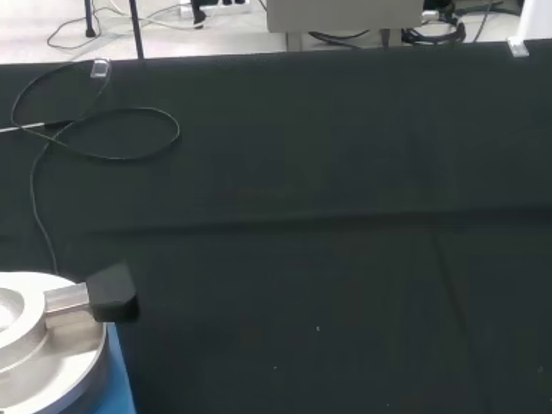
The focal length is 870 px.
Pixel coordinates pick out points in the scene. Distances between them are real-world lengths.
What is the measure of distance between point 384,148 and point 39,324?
0.46 meters

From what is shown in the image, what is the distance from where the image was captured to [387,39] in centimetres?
254.5

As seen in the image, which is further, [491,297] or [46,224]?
[46,224]

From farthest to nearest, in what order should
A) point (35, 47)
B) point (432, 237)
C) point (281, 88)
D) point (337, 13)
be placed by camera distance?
point (35, 47), point (337, 13), point (281, 88), point (432, 237)

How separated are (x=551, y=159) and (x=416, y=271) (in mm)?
225

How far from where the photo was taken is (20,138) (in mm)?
932

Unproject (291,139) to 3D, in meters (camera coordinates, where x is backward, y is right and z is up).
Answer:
(-0.918, 0.017, 0.070)

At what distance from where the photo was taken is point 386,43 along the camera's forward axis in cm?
257.2

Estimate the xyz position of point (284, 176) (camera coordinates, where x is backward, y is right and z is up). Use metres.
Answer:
(-0.864, 0.008, 0.030)

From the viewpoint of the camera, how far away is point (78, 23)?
9.227 feet

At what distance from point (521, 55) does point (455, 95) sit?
0.13m

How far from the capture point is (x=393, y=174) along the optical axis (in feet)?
2.83

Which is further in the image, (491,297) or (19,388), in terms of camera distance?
(491,297)

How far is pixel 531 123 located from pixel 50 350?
585 mm

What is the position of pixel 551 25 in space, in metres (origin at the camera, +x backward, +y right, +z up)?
(-2.020, 0.625, 0.412)

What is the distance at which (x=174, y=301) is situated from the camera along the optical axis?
72.4 cm

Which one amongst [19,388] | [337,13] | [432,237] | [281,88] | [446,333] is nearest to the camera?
[19,388]

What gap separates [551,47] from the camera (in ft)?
3.49

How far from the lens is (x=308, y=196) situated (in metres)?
0.84

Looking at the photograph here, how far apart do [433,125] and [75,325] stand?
501mm

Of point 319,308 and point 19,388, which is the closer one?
point 19,388

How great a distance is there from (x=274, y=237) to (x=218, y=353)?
0.488 feet

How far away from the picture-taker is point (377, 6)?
2462mm
